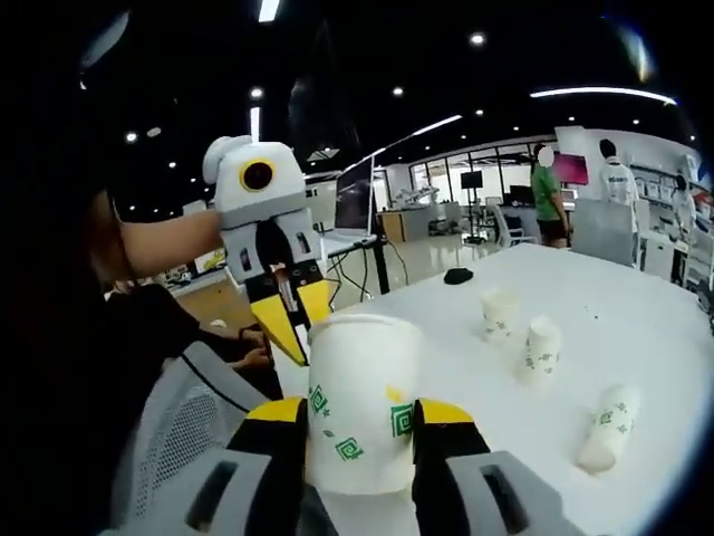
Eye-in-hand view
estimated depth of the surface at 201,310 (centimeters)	148
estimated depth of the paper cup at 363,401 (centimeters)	9
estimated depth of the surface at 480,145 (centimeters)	428
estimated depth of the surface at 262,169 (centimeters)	15
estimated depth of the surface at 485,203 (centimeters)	441
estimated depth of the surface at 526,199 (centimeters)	335
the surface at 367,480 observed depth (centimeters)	7
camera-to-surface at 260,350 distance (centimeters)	81
